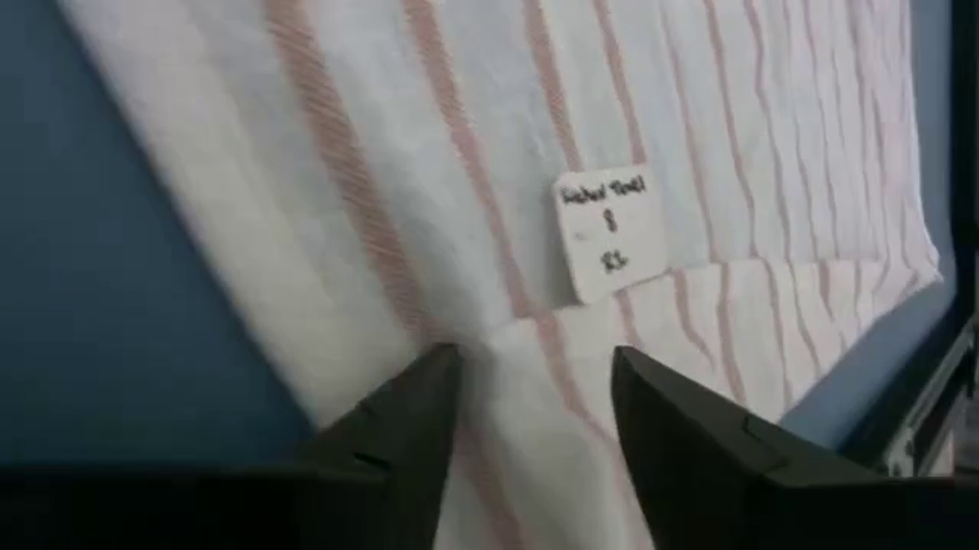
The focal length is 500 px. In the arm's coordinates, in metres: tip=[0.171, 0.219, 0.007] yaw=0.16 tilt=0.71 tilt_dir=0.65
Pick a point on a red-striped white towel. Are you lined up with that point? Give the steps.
Red-striped white towel: at (364, 129)
Where the gripper would land if lowered vertically: (501, 351)
Error right in the picture ≈ -0.035 m
Error up in the picture ≈ 0.048 m
Picture right, in the arm's axes = (cos(yaw), sin(yaw)) = (cos(0.16), sin(0.16)) = (0.987, 0.159)
Picture up, in the arm's axes = (-sin(yaw), cos(yaw)) = (-0.159, 0.987)
Move = error right × picture right + error up × picture up = -0.035 × (0.987, 0.159) + 0.048 × (-0.159, 0.987) = (-0.042, 0.042) m
Target = tip + move = (0.171, 0.219) + (-0.042, 0.042) = (0.129, 0.261) m
Length of the move = √((-0.042)² + 0.042²) = 0.059 m
Lined up (within 0.02 m)? 0.059 ≥ 0.02, so no
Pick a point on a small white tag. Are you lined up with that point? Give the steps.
Small white tag: at (606, 199)
Where the gripper would land if lowered vertically: (501, 351)
Error right in the picture ≈ 0.041 m
Error up in the picture ≈ 0.040 m
Picture right, in the arm's axes = (cos(yaw), sin(yaw)) = (cos(0.16), sin(0.16)) = (0.987, 0.159)
Picture up, in the arm's axes = (-sin(yaw), cos(yaw)) = (-0.159, 0.987)
Move = error right × picture right + error up × picture up = 0.041 × (0.987, 0.159) + 0.040 × (-0.159, 0.987) = (0.034, 0.046) m
Target = tip + move = (0.171, 0.219) + (0.034, 0.046) = (0.205, 0.265) m
Length of the move = √(0.034² + 0.046²) = 0.057 m
Lined up (within 0.02 m)? 0.057 ≥ 0.02, so no
